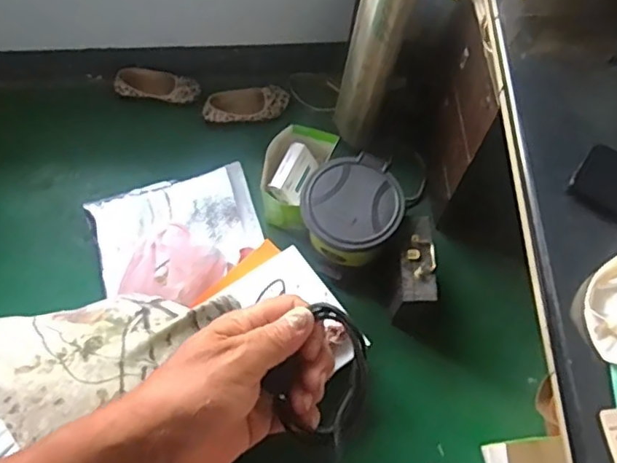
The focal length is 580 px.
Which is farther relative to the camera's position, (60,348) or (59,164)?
(59,164)

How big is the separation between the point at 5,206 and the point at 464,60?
51.22 inches

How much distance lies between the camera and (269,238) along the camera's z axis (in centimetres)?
150.4

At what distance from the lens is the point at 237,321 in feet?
1.19

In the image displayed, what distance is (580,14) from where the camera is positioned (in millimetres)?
838

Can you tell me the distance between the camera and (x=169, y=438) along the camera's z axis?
0.33 metres

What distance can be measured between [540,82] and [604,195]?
0.26 metres

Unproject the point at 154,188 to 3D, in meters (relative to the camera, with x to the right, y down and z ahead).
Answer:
(-0.434, -0.122, 1.595)

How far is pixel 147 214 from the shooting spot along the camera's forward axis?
1.56 metres

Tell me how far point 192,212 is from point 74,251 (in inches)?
14.23

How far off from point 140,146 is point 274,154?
1.523 feet

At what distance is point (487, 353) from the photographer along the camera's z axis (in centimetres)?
141.6

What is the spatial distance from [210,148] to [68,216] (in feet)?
1.46

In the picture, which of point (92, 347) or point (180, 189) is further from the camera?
point (180, 189)

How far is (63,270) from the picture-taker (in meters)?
1.61

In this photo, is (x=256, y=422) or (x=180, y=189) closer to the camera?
(x=256, y=422)

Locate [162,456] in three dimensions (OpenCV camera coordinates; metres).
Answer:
(-0.083, 0.126, 0.329)

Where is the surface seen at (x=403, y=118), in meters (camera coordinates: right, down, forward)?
(0.265, -0.322, 1.633)

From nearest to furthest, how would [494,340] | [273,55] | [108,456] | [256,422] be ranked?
[108,456]
[256,422]
[494,340]
[273,55]

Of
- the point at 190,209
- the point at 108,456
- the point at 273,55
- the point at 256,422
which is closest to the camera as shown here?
the point at 108,456

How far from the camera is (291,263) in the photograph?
129.5cm

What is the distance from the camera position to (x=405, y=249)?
1.32m

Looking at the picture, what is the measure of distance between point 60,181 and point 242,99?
1.871ft
